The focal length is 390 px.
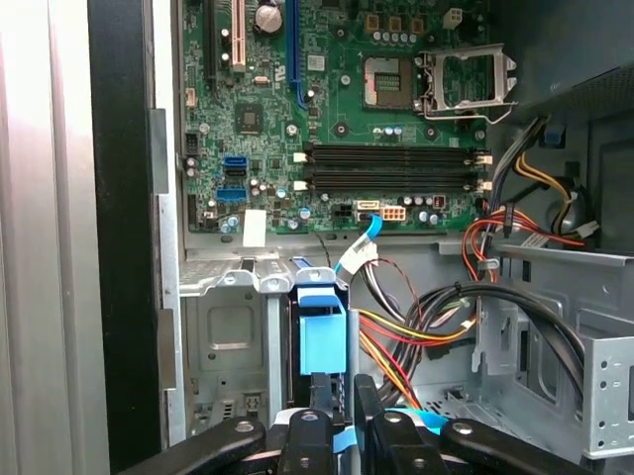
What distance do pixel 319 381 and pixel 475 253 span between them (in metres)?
0.212

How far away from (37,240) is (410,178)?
29.5 centimetres

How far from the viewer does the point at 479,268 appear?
1.037ft

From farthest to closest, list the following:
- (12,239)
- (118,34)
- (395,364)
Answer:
(12,239), (395,364), (118,34)

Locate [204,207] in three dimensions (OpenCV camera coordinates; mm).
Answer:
(-85, -27, 297)

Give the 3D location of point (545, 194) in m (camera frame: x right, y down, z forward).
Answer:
(0.208, -0.044, 0.353)

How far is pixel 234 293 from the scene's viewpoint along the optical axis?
12.57 inches

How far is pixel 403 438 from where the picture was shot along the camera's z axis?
4.04 inches

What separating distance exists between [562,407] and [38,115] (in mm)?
425

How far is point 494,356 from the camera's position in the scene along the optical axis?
0.296 meters

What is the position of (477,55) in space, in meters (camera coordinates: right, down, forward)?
(0.130, -0.151, 0.313)

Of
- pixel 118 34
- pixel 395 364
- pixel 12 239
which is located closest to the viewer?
pixel 118 34

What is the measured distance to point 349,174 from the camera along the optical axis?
307mm

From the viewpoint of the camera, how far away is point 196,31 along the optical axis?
11.36 inches

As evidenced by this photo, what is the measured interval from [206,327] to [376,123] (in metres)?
0.215

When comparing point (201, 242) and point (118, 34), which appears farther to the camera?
point (201, 242)

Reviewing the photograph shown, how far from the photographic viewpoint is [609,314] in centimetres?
21.8

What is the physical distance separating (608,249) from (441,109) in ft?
0.636

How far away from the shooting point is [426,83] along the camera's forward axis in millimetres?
316

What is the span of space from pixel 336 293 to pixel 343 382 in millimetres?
42

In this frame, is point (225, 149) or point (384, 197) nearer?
point (225, 149)

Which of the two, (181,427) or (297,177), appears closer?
(181,427)

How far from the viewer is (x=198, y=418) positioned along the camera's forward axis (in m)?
0.304
